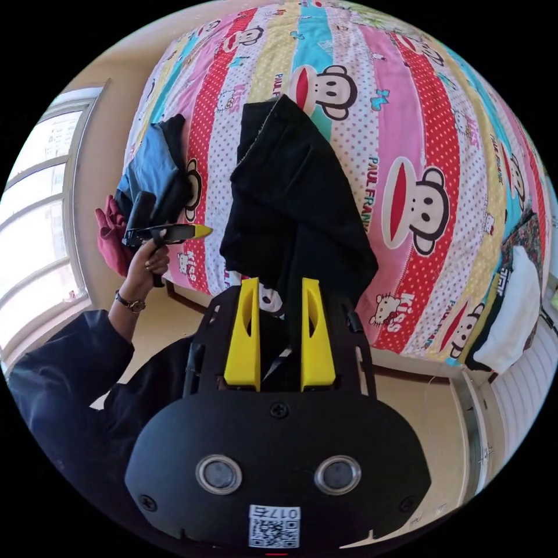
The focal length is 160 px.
The spot at (371, 180) appears at a camera distance of 0.257 meters.
The spot at (198, 278) appears at a camera distance of 0.485 meters.
The spot at (394, 210) appears at a camera distance of 0.261 meters.
The spot at (176, 264) appears at a camera distance of 0.507 meters.
The spot at (214, 150) appears at a camera distance of 0.327 meters.
The spot at (329, 358) appears at a camera distance of 0.066 meters.
The estimated distance from the spot at (329, 358) to the spot at (220, 264) is 0.423 meters.
